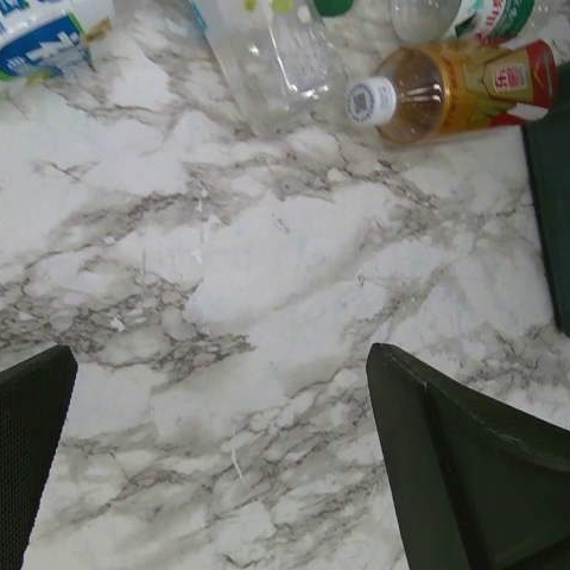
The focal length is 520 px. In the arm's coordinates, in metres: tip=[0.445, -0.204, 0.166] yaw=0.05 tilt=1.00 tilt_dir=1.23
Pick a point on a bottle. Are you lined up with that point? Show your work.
Bottle: at (455, 88)
Where the gripper would land, going straight down: (86, 330)
Gap right in the image ≈ 0.223 m
Gap up in the image ≈ 0.156 m
Image right, in the arm's axes = (cos(yaw), sin(yaw)) = (cos(0.05), sin(0.05)) = (0.999, 0.050)
Image up, in the arm's axes = (-sin(yaw), cos(yaw)) = (-0.050, 0.999)
Move = gap right · image right + gap up · image up = 0.223 · (0.999, 0.050) + 0.156 · (-0.050, 0.999) = (0.215, 0.167) m
New position = tip + move = (0.445, -0.204) + (0.215, 0.167) = (0.660, -0.037) m
Distance to move = √(0.215² + 0.167²) = 0.272 m
Lined up (within 0.02 m)? 0.272 ≥ 0.02, so no
